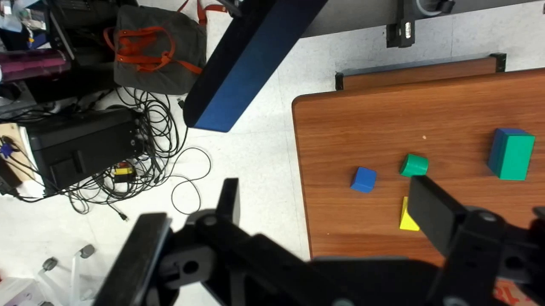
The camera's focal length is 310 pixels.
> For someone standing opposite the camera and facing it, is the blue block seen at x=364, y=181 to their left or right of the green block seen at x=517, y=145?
right
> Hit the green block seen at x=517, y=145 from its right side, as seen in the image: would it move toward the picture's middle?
yes
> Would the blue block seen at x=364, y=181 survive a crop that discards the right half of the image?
no
